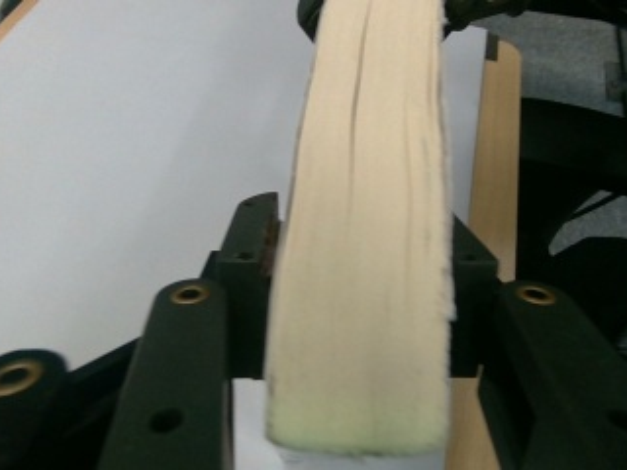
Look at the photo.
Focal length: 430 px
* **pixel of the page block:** <367, 214>
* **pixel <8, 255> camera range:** 0.33 metres
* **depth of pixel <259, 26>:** 0.47 metres
